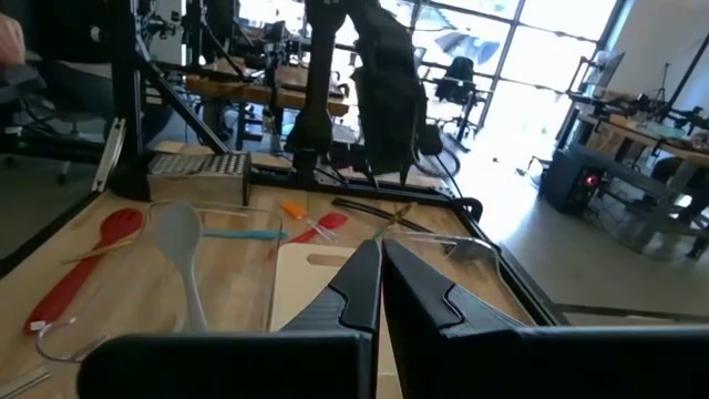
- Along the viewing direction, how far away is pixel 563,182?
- 3363 mm
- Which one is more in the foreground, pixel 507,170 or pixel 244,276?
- pixel 244,276
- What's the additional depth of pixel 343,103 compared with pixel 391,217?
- 934 mm
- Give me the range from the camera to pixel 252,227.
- 641 mm
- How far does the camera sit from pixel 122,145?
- 712 mm
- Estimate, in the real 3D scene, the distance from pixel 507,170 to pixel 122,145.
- 4297 mm
